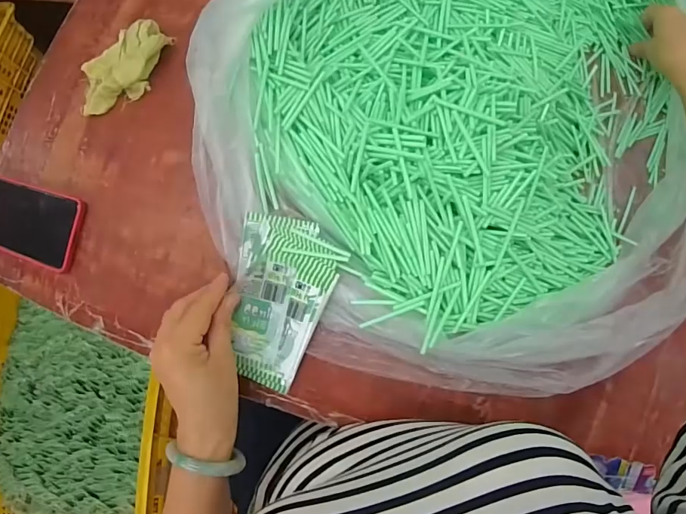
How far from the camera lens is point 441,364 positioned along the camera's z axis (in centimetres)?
38.4

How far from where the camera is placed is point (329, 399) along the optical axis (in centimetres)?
40.0

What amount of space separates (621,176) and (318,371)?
35.7 centimetres

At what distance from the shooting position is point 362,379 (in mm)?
405

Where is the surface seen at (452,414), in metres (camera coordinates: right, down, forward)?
(0.096, 0.142, 0.390)

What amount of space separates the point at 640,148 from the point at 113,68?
56.6 cm

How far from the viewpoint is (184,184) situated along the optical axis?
1.386 ft

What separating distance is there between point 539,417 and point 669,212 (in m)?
0.245

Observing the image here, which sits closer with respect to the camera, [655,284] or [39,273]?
[655,284]

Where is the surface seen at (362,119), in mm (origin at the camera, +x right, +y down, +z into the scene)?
(15, -110, 359)

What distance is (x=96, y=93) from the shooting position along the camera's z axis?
16.51 inches

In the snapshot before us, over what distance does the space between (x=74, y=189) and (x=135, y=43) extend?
0.535 feet

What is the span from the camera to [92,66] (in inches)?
16.75

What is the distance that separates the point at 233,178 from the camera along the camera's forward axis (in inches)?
15.34

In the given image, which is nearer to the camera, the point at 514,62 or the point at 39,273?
the point at 514,62

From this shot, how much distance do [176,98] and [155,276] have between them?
18.0 centimetres

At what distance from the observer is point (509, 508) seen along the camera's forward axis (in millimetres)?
220

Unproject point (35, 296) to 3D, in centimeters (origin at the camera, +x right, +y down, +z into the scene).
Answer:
(-33.4, 3.9, 41.8)

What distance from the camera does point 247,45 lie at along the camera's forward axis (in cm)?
36.3

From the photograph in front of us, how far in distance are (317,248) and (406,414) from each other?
165 mm
